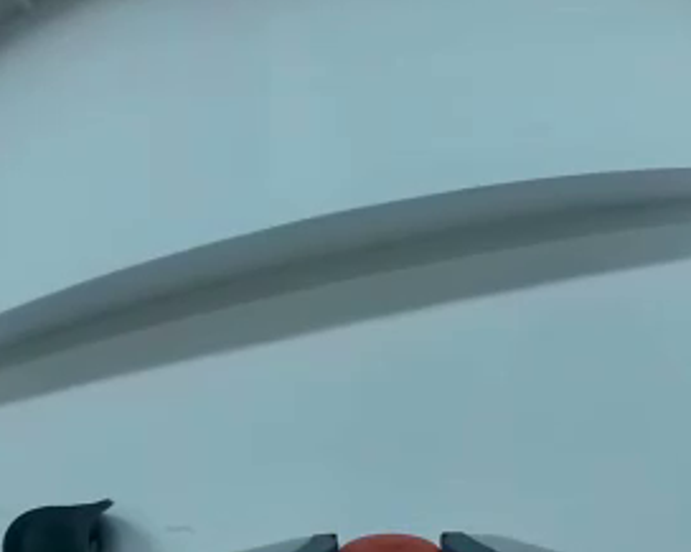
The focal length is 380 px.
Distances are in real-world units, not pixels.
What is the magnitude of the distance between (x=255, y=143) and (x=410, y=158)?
317 mm

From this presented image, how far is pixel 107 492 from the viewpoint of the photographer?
27.32 inches

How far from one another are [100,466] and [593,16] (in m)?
1.74

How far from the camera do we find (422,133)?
2.476 ft

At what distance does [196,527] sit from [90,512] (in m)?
0.21

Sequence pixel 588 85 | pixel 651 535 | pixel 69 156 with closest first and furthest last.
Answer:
pixel 651 535 < pixel 588 85 < pixel 69 156

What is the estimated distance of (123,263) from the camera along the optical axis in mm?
713

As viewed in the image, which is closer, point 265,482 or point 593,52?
point 265,482

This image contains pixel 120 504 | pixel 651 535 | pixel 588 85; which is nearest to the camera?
pixel 651 535

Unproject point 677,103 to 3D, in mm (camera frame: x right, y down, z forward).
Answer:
(818, -481, 758)

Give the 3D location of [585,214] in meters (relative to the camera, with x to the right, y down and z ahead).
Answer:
(0.570, -0.165, 0.829)

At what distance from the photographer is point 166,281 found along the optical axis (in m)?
0.79

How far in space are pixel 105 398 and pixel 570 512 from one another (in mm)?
1022

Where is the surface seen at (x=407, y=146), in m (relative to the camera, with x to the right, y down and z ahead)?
(0.118, -0.256, 0.744)

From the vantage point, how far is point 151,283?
787 mm

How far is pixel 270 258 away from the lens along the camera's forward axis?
2.626ft

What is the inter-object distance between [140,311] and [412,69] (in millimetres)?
828

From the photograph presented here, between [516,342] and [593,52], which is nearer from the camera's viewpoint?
[516,342]

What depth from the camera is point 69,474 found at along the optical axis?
719mm

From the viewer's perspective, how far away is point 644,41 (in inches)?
34.08

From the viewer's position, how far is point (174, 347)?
0.81 metres

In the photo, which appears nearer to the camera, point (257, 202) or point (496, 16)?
point (257, 202)

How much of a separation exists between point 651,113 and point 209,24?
1185mm
